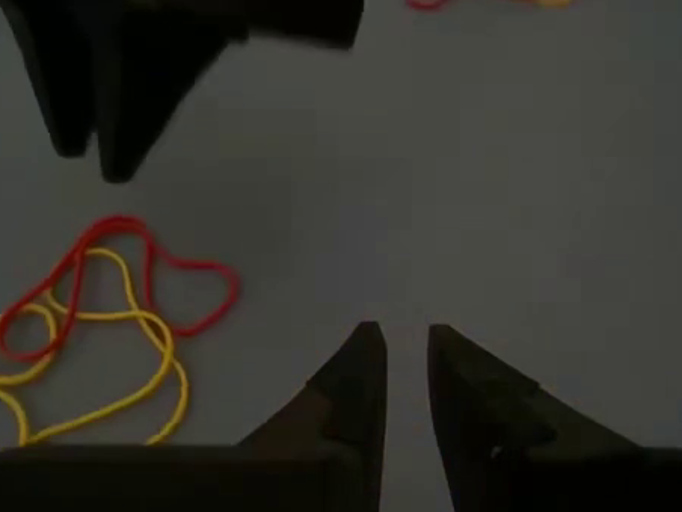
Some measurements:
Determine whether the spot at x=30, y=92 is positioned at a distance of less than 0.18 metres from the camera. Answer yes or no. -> no
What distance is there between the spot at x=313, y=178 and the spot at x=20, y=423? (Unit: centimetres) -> 15.9 centimetres
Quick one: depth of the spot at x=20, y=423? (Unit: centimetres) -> 18.7 centimetres
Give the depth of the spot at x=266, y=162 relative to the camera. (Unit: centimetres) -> 25.5 centimetres
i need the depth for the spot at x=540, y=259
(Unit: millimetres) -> 217 millimetres
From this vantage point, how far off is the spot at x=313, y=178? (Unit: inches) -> 9.8 inches
